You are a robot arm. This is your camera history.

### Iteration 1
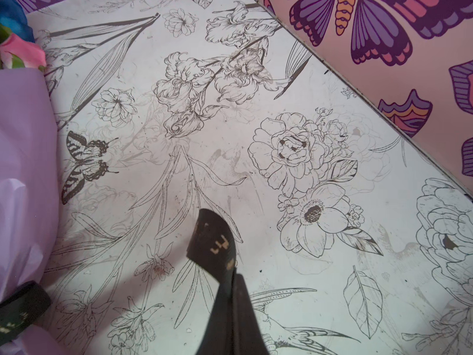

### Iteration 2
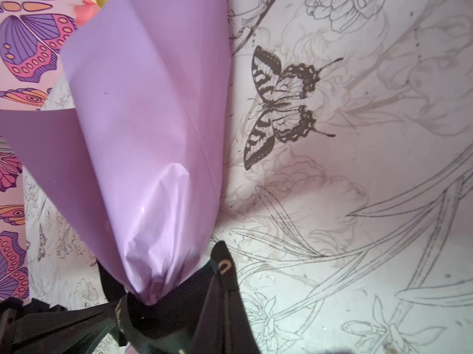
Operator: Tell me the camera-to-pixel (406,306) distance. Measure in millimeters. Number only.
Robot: 116
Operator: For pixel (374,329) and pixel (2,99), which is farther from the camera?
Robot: pixel (2,99)
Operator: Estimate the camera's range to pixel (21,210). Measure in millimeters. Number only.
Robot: 572
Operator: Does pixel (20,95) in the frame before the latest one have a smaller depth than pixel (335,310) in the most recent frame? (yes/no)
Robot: no
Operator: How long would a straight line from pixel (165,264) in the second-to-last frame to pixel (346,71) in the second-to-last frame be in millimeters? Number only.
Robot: 402
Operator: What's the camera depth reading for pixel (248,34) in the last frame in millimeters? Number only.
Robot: 164
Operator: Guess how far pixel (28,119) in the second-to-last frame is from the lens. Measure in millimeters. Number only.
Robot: 212
